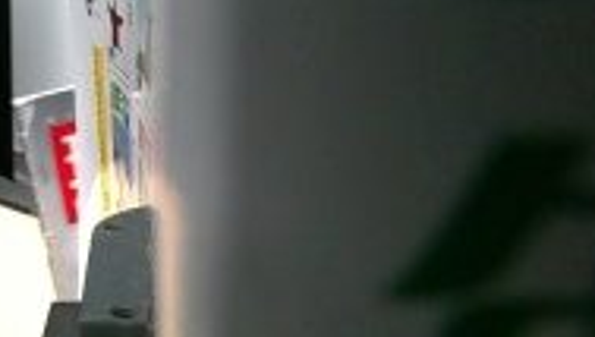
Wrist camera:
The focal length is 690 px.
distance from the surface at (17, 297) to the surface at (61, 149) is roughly 33 centimeters
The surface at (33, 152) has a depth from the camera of 30 centimeters.
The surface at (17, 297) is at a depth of 58 centimeters.
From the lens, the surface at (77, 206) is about 32 centimeters away.
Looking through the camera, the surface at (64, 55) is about 184 centimeters away.
